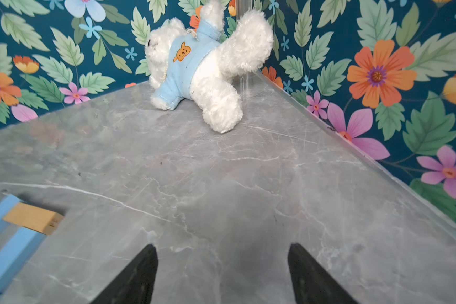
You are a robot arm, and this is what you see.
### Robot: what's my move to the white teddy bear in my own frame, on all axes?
0.026 m to the left, then 0.076 m up, then 0.288 m forward

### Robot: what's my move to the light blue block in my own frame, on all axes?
0.241 m to the left, then 0.107 m down, then 0.068 m forward

